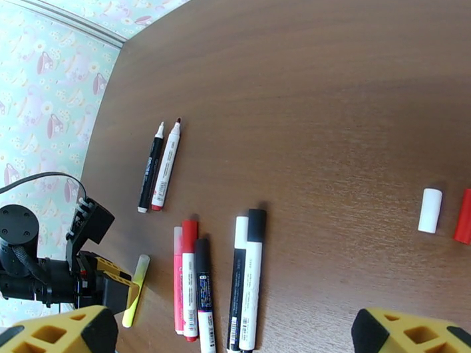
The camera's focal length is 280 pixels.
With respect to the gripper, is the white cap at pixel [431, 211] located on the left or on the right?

right

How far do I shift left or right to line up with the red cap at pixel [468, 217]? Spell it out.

right six inches

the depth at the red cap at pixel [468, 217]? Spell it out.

six inches

